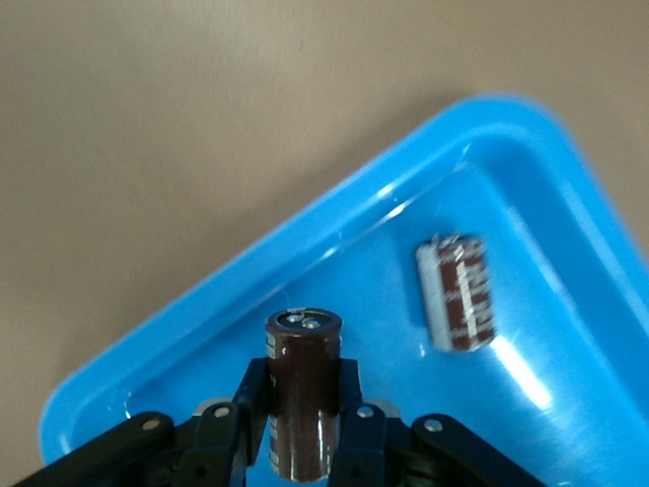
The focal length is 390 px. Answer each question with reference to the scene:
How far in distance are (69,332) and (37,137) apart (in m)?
0.10

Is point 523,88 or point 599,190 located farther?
point 523,88

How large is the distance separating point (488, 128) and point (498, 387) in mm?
127

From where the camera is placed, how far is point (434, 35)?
0.588 feet

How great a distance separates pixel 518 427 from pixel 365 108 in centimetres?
17.7

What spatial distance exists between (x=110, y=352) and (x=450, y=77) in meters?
0.19

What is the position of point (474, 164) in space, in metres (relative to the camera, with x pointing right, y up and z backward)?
(0.067, 0.038, -0.181)

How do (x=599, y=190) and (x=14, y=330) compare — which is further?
(x=14, y=330)

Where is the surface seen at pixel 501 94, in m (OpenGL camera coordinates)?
(0.081, 0.071, -0.182)

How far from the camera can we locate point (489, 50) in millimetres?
180

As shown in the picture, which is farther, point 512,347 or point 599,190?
point 512,347

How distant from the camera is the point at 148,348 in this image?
164mm

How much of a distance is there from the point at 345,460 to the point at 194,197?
0.14m

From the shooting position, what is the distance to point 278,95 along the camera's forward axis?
18.3 cm

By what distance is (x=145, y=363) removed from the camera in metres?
0.17

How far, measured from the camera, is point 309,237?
0.519 ft

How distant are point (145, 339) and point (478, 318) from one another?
139 mm

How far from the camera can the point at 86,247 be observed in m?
0.19

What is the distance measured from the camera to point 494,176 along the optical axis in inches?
7.13

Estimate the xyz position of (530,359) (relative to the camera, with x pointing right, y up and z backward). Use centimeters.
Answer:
(10.2, -5.6, -19.5)

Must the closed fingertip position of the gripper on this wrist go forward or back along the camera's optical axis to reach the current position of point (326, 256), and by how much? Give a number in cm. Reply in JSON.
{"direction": "forward", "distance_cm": 2.3}

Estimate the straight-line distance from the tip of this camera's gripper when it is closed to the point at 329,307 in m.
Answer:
0.04

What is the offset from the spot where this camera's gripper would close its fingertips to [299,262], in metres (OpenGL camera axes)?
(-0.002, 0.056, -0.007)

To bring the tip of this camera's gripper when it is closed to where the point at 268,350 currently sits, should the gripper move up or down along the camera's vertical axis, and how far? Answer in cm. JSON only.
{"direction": "up", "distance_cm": 2.3}

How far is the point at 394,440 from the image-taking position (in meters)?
0.11
